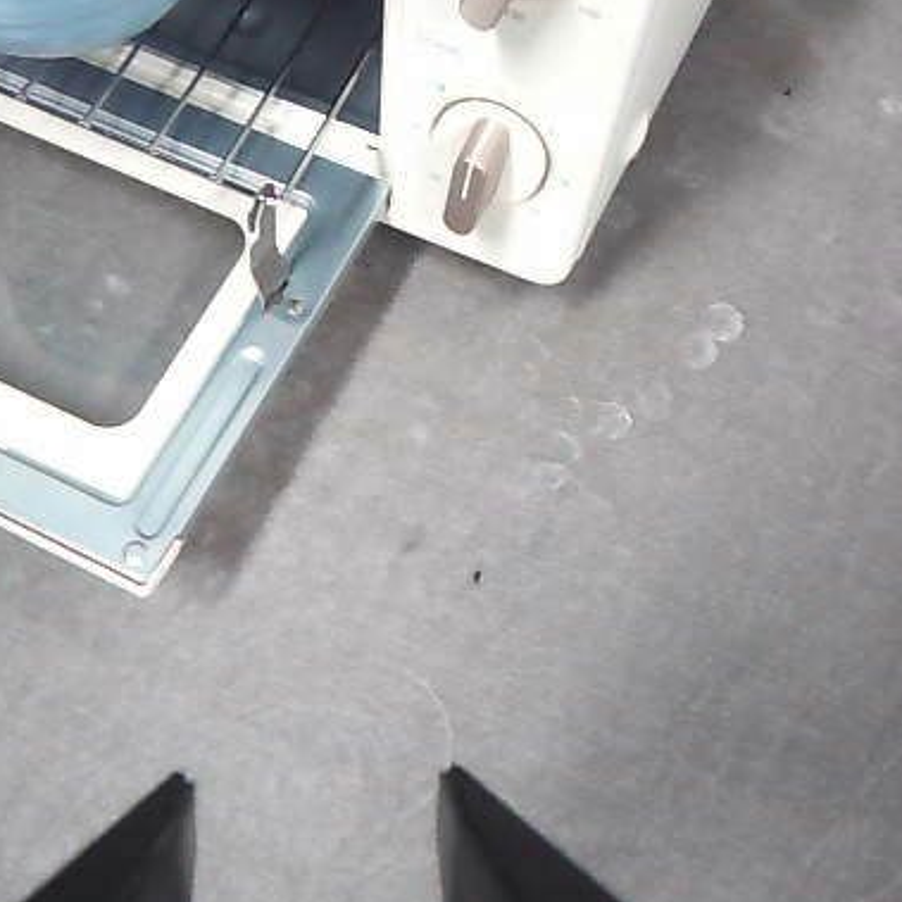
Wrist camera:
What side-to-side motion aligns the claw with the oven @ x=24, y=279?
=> 10.7 cm left
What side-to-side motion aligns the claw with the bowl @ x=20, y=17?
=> 8.1 cm left
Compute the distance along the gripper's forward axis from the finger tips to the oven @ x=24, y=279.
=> approximately 30.5 cm
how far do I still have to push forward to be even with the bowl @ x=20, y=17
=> approximately 22.7 cm
